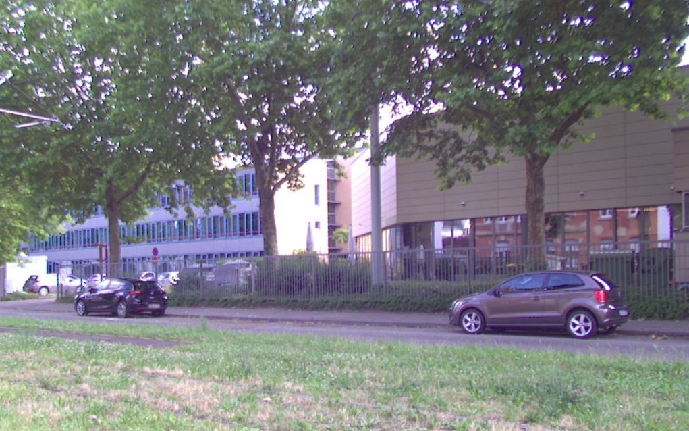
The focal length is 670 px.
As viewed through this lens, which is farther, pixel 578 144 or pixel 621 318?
pixel 578 144

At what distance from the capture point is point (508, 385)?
7.44m

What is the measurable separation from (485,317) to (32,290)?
115 feet

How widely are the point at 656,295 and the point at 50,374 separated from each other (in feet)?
49.5

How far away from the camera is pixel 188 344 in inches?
536

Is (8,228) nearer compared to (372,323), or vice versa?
(372,323)

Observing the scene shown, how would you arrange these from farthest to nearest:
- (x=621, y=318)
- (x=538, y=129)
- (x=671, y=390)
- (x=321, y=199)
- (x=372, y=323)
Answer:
(x=321, y=199), (x=372, y=323), (x=538, y=129), (x=621, y=318), (x=671, y=390)

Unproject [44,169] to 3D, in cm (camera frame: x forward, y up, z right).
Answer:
(3260, 222, -1487)

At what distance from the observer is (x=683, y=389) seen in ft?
24.6

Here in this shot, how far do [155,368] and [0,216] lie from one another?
36.6 meters

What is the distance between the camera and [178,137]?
30.5 metres

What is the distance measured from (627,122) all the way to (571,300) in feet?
43.9

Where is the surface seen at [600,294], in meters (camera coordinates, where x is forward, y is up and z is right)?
(14.24, -1.61, 5.26)

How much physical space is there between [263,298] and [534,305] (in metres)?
13.2

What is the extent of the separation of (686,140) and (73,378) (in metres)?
18.2

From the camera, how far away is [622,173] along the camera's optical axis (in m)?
25.7

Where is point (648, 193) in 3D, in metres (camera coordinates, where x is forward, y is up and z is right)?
(25.12, 0.70, 10.82)

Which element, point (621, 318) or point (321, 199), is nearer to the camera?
point (621, 318)

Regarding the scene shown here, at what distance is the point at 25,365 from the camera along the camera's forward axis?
10.3 metres

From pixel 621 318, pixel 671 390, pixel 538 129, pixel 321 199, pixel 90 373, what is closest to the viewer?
pixel 671 390

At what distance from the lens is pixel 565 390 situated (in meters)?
6.94

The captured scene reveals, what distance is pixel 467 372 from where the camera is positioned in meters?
9.04

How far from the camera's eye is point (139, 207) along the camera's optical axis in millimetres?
37006
